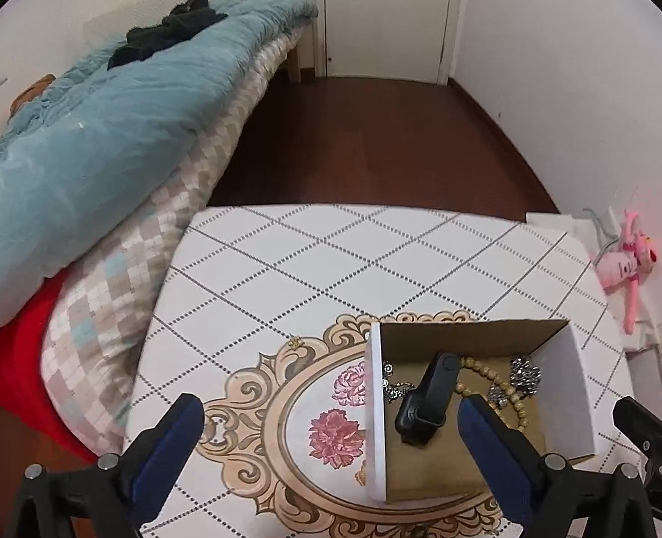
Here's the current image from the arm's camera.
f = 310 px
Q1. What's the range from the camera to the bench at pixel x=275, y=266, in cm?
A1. About 31.9 cm

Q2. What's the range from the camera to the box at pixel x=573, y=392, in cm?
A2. About 17.9 cm

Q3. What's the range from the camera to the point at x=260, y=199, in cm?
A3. About 104.6 cm

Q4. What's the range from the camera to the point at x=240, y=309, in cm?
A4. About 28.9 cm

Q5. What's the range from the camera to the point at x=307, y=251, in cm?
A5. About 33.0 cm

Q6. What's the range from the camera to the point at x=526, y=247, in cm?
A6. About 34.0 cm

